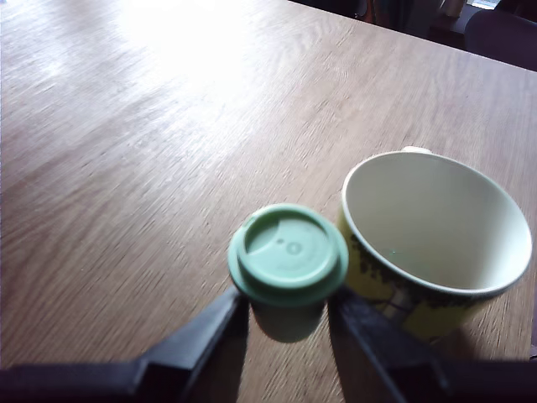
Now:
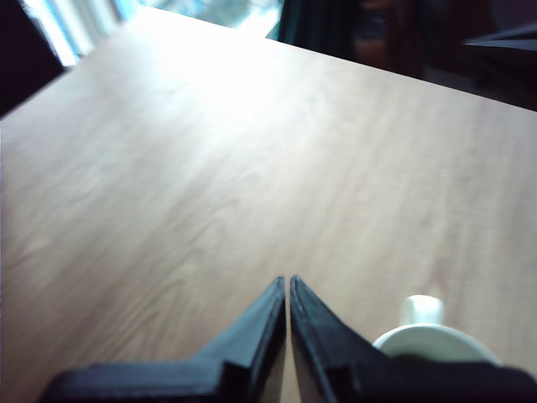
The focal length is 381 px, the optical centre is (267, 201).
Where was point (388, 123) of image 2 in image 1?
[373, 60]
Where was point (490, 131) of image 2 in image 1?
[472, 75]
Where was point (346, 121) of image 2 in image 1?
[331, 54]
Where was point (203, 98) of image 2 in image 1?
[185, 24]
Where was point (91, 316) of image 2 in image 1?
[27, 183]
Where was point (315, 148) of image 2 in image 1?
[299, 70]
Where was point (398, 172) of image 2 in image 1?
[383, 95]
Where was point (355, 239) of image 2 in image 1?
[338, 142]
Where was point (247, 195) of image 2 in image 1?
[224, 98]
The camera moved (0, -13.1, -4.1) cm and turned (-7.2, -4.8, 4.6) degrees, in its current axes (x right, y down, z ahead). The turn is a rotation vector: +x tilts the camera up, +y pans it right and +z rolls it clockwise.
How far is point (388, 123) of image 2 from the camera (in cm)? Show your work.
Same point in image 1: (373, 60)
Lens distortion: small
Without the rotation = (373, 60) rotated by (7.2, 4.8, -4.6) degrees = (401, -13)
Shift in y = -13 − 123 = -136 px
Pixels from centre = -13 − 201 = -214 px
Depth = (focal length × move down − pixels from centre × move ahead) / shift = (381 × (-13.1) − (-214) × (-4.1)) / (-136) = (-4991.1 − 877.4) / (-136) = -5868.5 / (-136) = 43.2 cm
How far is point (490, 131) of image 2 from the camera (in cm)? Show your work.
Same point in image 1: (472, 75)
Lens distortion: small
Without the rotation = (472, 75) rotated by (7.2, 4.8, -4.6) degrees = (514, -9)
Shift in y = -9 − 131 = -140 px
Pixels from centre = -9 − 201 = -210 px
Depth = (focal length × move down − pixels from centre × move ahead) / shift = (381 × (-13.1) − (-210) × (-4.1)) / (-140) = (-4991.1 − 861) / (-140) = -5852.1 / (-140) = 41.8 cm
